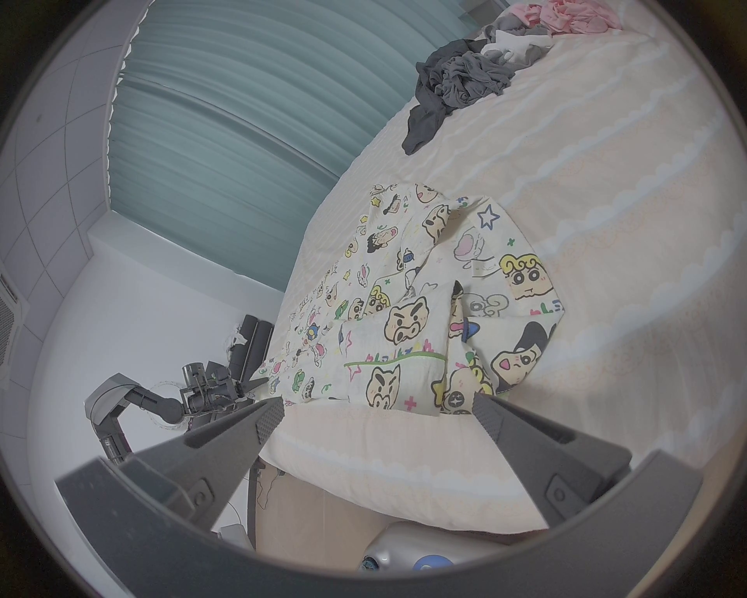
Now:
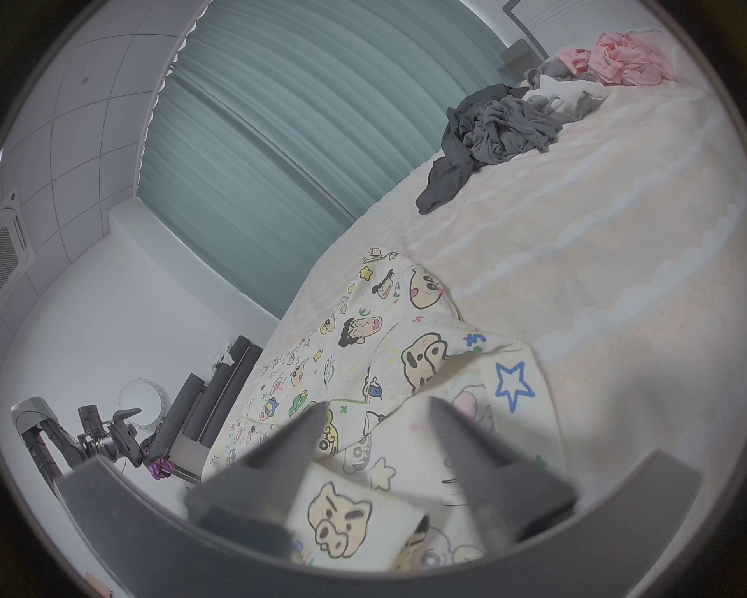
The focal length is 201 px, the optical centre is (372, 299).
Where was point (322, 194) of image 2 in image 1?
[301, 159]
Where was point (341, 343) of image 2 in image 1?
[369, 251]
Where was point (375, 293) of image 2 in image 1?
[386, 213]
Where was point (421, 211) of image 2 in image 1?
[408, 152]
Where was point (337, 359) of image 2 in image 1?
[369, 262]
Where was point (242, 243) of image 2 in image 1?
[229, 224]
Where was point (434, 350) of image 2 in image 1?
[442, 211]
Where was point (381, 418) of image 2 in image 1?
[417, 270]
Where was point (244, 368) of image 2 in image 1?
[259, 340]
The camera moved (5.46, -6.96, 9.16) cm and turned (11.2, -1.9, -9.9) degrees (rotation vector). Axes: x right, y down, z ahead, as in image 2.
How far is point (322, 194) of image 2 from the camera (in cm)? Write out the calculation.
Match in image 1: (301, 159)
Lens distortion: too large to triangulate
Estimated depth ≈ 141.9 cm
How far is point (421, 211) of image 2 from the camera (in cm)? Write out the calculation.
Match in image 1: (408, 152)
Lens distortion: too large to triangulate
Estimated depth ≈ 38.6 cm
